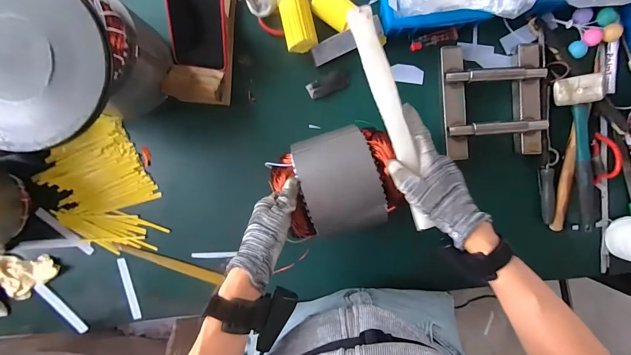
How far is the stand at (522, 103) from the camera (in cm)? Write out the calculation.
Edges: (458, 45), (458, 160)
Real size ≈ 20.2 cm
Apparent size = 160 − 45 = 115 px
Focal length ≈ 320 px
Distance = focal length × real size ÷ apparent size = 320 × 20.2 ÷ 115 = 56.2 cm
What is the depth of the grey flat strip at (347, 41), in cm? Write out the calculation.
Edges: (311, 54), (382, 27)
Real size ≈ 12.7 cm
Apparent size = √((382 − 311)² + (54 − 27)²) = 76 px
Distance = focal length × real size ÷ apparent size = 320 × 12.7 ÷ 76 = 53.5 cm
